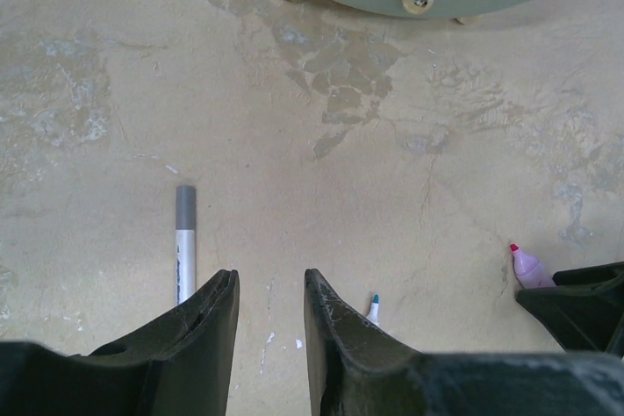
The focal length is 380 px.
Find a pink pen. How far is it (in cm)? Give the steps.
Pixel: (530, 268)
Opposite edges: (515, 275), (539, 260)
Apparent span = √((539 - 515)² + (275 - 260)²) = 28 px
Physical span ≈ 2.3 cm
Distance = focal length · physical span / apparent span = 380 · 2.3 / 28 = 31.2 cm
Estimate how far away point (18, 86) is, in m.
0.249
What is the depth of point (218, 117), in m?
0.276
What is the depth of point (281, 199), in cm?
28.3
